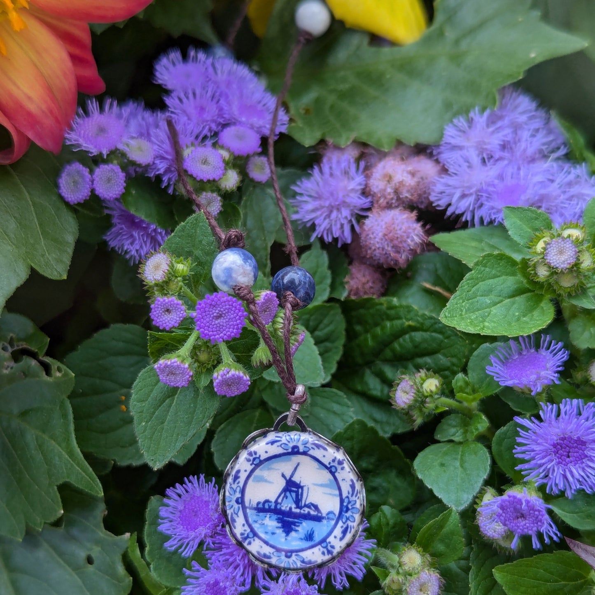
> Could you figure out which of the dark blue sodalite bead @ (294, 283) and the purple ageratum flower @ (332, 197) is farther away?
the purple ageratum flower
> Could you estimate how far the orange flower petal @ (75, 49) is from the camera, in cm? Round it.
17cm
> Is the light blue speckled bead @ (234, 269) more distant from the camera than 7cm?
yes
